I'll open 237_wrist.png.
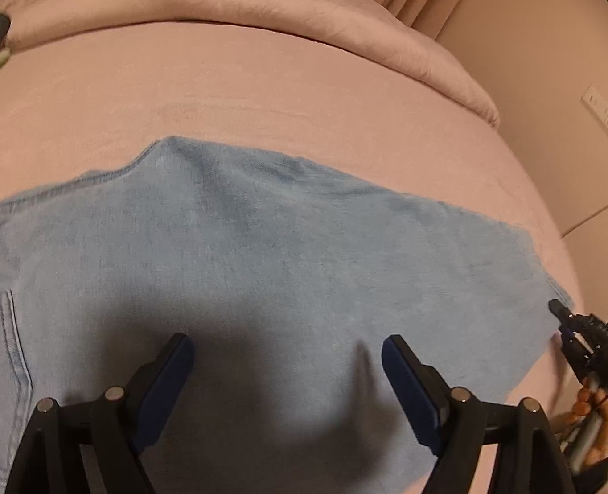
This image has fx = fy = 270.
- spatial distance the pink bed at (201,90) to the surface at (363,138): 0.174 meters.
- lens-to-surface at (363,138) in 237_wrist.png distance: 0.272 meters.
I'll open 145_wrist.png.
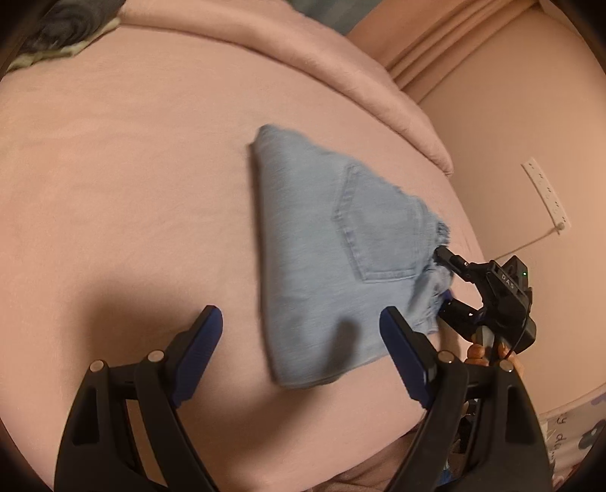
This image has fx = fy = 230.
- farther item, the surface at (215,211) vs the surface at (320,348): The surface at (215,211).
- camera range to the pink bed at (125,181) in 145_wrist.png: 0.116 meters.
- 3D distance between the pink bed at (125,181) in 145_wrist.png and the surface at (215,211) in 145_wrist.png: 0.070 meters.
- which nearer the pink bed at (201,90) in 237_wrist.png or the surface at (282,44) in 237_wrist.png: The pink bed at (201,90) in 237_wrist.png.
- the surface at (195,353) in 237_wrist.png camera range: 0.118 meters.
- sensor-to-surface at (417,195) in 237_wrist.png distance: 0.247 meters.
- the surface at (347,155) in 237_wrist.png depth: 0.245 meters.
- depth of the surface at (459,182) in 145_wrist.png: 0.997 meters.
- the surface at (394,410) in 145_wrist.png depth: 0.163 meters.
